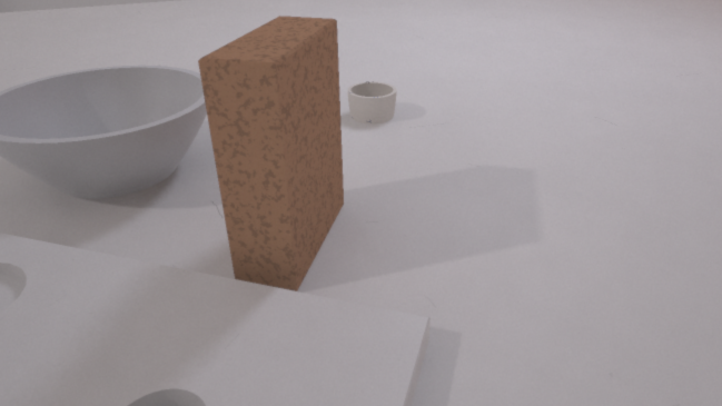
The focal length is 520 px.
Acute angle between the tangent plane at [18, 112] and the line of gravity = 27°
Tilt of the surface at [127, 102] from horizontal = 58°
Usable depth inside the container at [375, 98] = 14 mm
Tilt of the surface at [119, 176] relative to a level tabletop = 56°
